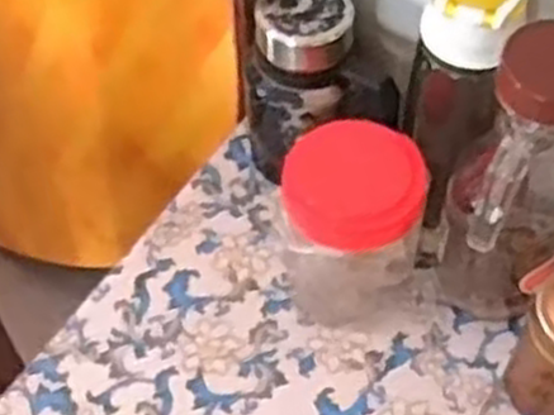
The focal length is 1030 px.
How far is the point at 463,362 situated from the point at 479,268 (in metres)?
0.070

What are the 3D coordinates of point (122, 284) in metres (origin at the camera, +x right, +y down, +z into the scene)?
(-0.116, 0.058, 0.784)

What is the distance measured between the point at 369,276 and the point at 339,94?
13.6 cm

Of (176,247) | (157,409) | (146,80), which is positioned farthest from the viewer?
(146,80)

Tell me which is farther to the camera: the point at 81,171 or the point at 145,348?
the point at 81,171

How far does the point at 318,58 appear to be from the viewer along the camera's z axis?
0.735 metres

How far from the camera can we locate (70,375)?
0.743 metres

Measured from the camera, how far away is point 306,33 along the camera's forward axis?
0.709 metres

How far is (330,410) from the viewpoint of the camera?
0.720 m

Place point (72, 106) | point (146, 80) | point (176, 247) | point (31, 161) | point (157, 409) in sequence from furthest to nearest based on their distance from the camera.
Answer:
point (31, 161) > point (72, 106) > point (146, 80) > point (176, 247) > point (157, 409)

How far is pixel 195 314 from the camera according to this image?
0.769m

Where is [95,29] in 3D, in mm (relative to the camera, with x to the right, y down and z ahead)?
(-153, -151, 890)

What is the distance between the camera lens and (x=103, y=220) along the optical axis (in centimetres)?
117.4

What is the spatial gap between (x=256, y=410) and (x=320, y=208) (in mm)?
157

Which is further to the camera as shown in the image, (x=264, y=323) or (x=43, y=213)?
(x=43, y=213)

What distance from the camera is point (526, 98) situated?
57.2cm

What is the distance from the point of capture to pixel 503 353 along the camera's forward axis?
737 mm

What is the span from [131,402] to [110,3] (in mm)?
327

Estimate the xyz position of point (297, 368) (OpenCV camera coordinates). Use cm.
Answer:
(1.5, 11.7, 74.0)

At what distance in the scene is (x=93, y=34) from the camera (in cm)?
90.2

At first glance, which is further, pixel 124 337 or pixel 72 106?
pixel 72 106

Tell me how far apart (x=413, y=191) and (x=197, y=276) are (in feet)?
0.661

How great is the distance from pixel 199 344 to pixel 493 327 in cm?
21.8
